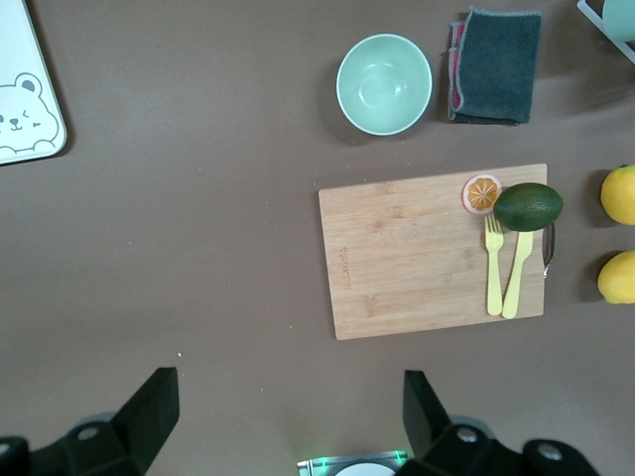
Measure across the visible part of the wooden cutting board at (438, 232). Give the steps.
Physical size ≈ 23.8 cm
Edge pixels: (432, 176), (449, 326)
Size in the image = √((449 − 432)² + (326 − 176)²) = 151 px
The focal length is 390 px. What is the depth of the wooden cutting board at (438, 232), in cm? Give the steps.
Depth = focal length × physical size / size in the image = 390 × 23.8 / 151 = 61.5 cm
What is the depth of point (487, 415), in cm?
65.7
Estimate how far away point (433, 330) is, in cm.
62.0
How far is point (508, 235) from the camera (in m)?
0.569
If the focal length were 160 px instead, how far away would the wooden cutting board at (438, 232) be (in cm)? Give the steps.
Depth = focal length × physical size / size in the image = 160 × 23.8 / 151 = 25.2 cm
